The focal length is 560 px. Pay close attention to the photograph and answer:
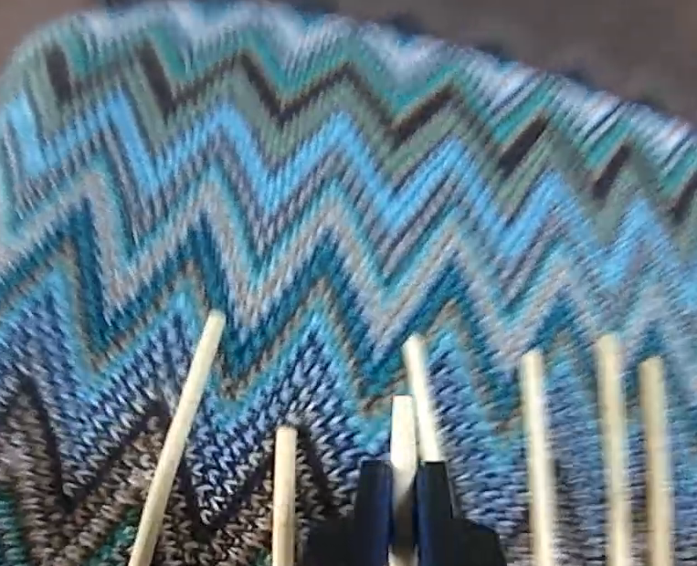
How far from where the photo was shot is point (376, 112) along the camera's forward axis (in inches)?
8.71

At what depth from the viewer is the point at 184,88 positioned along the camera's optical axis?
21.1cm

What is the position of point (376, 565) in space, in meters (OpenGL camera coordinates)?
(0.004, -0.047, -0.085)

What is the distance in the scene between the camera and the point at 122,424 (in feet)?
0.496

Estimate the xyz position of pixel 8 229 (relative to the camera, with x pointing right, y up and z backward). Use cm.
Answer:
(-11.5, 2.0, -16.4)

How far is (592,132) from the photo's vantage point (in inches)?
9.54

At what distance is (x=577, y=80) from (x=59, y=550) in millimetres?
295

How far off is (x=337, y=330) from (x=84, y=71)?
15.2cm

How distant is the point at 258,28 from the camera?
23.3cm

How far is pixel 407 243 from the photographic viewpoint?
0.196m

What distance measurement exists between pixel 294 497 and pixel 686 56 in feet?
0.869

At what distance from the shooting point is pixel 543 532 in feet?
0.517

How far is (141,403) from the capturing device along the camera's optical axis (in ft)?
0.509

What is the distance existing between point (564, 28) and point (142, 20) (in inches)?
7.72

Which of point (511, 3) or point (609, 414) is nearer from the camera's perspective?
point (609, 414)

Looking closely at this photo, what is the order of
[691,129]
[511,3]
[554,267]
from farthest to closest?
[691,129] > [511,3] > [554,267]

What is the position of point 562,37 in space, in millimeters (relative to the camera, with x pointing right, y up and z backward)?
(100, 122, -241)

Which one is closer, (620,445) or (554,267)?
(620,445)

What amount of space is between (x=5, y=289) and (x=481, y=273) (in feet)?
0.532

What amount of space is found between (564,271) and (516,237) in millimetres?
23

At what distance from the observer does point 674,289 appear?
0.211 meters

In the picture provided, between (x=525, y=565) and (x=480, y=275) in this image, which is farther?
(x=480, y=275)

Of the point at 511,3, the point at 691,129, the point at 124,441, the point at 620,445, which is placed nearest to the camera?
the point at 124,441
